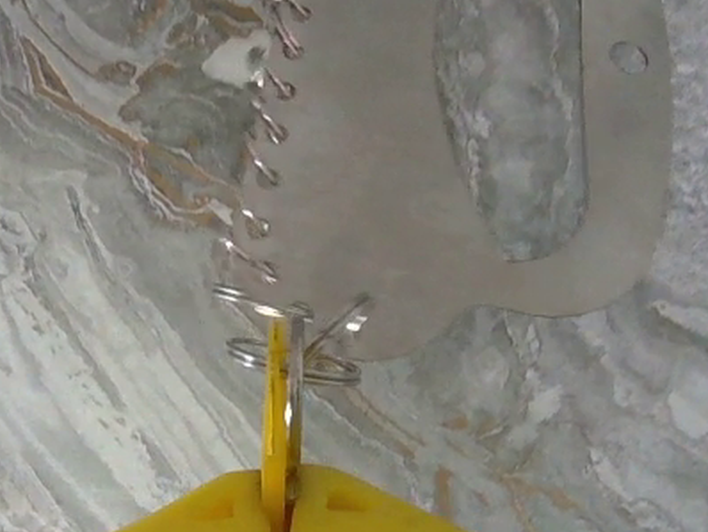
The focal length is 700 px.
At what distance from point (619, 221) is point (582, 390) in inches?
1.54

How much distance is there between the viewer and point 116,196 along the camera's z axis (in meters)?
0.165

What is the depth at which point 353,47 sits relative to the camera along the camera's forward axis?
0.553ft

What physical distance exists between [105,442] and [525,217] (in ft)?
0.363

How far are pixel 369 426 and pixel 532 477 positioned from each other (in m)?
0.037

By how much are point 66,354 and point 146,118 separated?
61 mm

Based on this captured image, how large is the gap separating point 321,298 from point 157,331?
0.130 feet

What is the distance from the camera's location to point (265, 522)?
0.077 metres

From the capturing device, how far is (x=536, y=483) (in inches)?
6.24

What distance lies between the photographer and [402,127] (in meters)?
0.166

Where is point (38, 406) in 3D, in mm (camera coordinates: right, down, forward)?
(-76, 34, 159)

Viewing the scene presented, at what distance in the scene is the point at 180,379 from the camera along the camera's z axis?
0.160 metres

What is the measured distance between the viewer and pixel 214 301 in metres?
0.162

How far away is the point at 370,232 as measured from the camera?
0.163m

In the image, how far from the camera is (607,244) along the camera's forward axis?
0.164m

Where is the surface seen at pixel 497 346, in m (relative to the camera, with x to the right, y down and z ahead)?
(0.032, 0.018, 0.162)

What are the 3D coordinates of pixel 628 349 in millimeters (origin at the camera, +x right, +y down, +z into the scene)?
(60, 18, 162)

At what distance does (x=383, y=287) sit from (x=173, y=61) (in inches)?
3.01
